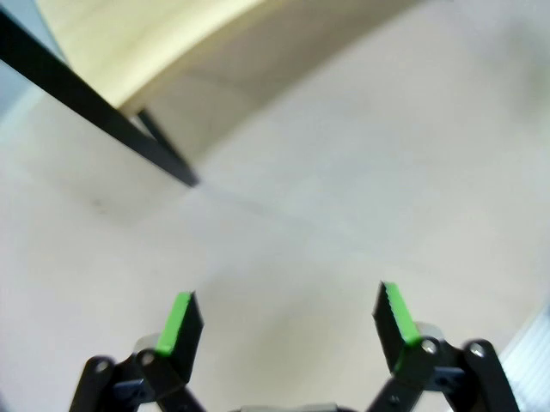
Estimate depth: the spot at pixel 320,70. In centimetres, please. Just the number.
29.0
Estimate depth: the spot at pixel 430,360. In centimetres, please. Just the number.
8.3
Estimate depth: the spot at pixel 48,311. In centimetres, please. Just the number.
25.5
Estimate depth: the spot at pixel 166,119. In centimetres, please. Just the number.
27.7
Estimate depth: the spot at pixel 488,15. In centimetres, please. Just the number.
31.4
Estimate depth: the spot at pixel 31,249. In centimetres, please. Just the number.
25.8
